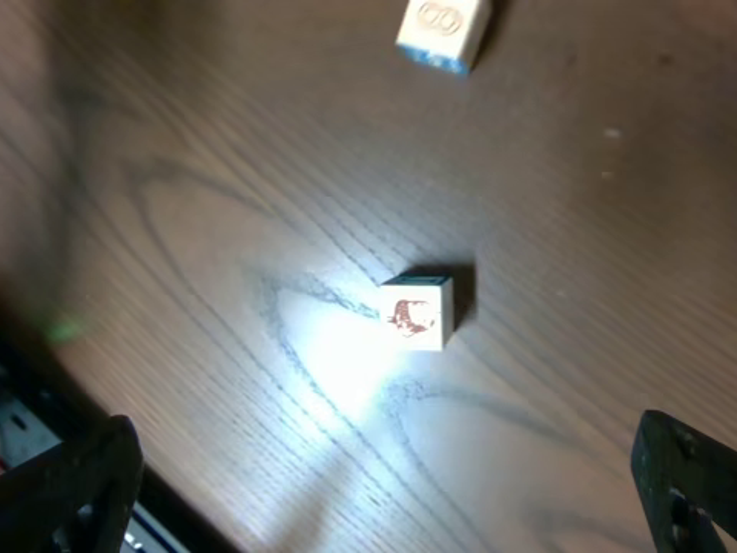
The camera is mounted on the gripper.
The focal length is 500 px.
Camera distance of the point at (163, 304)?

318 mm.

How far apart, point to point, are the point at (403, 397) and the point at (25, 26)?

334 mm.

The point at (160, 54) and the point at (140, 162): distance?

64 mm.

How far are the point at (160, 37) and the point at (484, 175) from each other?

205 mm.

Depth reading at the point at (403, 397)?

272 mm.

